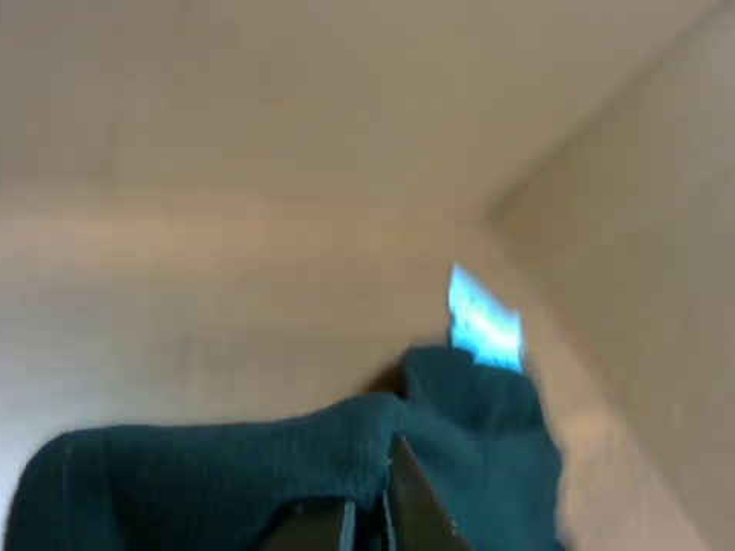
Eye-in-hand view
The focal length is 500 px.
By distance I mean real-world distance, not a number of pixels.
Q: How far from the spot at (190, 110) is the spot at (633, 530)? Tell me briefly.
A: Close to 28.0 inches.
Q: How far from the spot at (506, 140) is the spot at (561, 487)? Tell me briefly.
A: Close to 18.0 inches.
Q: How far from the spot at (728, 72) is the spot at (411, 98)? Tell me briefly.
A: Close to 18.5 inches.
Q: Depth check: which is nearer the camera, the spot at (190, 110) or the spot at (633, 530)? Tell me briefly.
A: The spot at (190, 110) is closer to the camera.
